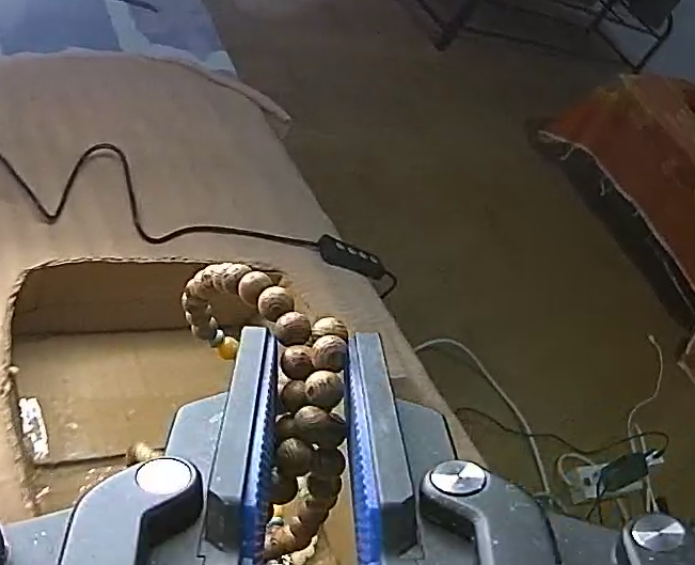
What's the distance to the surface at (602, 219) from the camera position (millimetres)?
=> Approximately 1618 millimetres
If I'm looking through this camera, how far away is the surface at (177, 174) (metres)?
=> Approximately 0.490 metres
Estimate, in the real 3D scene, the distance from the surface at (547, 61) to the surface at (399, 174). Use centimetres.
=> Approximately 123.5 centimetres
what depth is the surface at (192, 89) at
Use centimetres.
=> Approximately 56.1 centimetres
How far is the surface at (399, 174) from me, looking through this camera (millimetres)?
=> Approximately 1277 millimetres
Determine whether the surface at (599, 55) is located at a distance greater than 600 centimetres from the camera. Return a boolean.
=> False
